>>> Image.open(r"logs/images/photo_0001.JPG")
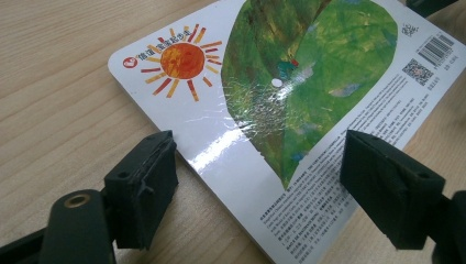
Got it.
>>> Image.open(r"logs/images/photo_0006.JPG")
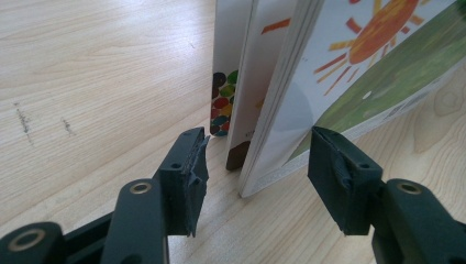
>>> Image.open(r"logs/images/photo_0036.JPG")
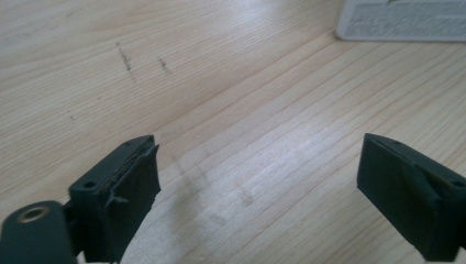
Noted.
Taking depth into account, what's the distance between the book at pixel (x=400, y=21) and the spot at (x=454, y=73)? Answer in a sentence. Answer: The book at pixel (x=400, y=21) and the spot at (x=454, y=73) sit about 4.4 cm from each other.
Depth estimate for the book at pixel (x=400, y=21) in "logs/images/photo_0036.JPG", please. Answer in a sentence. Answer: The book at pixel (x=400, y=21) in "logs/images/photo_0036.JPG" lies at roughly 14.8 cm from the camera.
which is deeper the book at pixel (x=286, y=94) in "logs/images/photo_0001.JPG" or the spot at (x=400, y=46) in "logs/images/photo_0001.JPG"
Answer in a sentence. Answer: In terms of distance to the camera, between the book at pixel (x=286, y=94) in "logs/images/photo_0001.JPG" and the spot at (x=400, y=46) in "logs/images/photo_0001.JPG" the larger belongs to the spot at (x=400, y=46) in "logs/images/photo_0001.JPG".
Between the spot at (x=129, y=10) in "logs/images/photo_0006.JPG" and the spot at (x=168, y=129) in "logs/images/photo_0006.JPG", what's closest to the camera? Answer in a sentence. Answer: Comparing how far the spot at (x=129, y=10) in "logs/images/photo_0006.JPG" and the spot at (x=168, y=129) in "logs/images/photo_0006.JPG" are from the camera, the nearer is the spot at (x=168, y=129) in "logs/images/photo_0006.JPG".
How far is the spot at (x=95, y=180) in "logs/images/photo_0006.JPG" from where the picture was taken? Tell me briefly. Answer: The depth of the spot at (x=95, y=180) in "logs/images/photo_0006.JPG" is 13.8 cm.
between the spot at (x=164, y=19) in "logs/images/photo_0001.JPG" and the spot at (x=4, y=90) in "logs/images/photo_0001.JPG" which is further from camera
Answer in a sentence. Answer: Of the two, the spot at (x=164, y=19) in "logs/images/photo_0001.JPG" and the spot at (x=4, y=90) in "logs/images/photo_0001.JPG", the farther is the spot at (x=164, y=19) in "logs/images/photo_0001.JPG".
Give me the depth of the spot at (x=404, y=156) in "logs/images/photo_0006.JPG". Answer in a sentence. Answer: The camera sees the spot at (x=404, y=156) in "logs/images/photo_0006.JPG" at a depth of 17.4 cm.
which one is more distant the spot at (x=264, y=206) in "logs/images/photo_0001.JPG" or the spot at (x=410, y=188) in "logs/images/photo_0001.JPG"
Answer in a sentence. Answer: Between the spot at (x=264, y=206) in "logs/images/photo_0001.JPG" and the spot at (x=410, y=188) in "logs/images/photo_0001.JPG", the one lying at greater depth is the spot at (x=264, y=206) in "logs/images/photo_0001.JPG".
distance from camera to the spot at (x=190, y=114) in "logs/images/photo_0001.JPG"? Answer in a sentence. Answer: The distance between the lens and the spot at (x=190, y=114) in "logs/images/photo_0001.JPG" is 10.9 cm.
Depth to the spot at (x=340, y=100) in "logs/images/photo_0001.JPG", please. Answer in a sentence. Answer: Along the camera's viewing axis, the spot at (x=340, y=100) in "logs/images/photo_0001.JPG" is 12.0 cm out.
